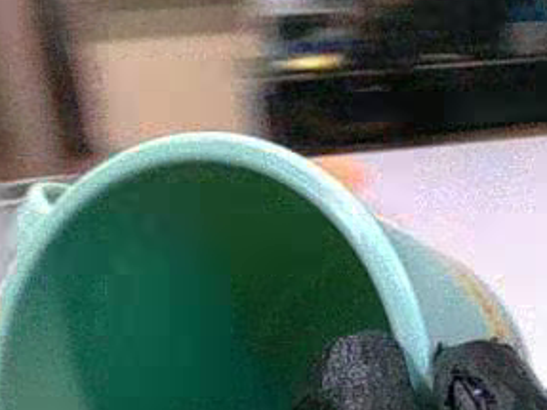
Looking through the camera, point (x=90, y=193) is about 12.0cm away.
The distance of point (x=33, y=378) from point (x=227, y=344) is about 3.9cm.
From where the picture was taken, point (x=227, y=344) is about 15.2cm away.
Point (x=39, y=369) lies at roughly 12.8cm from the camera.
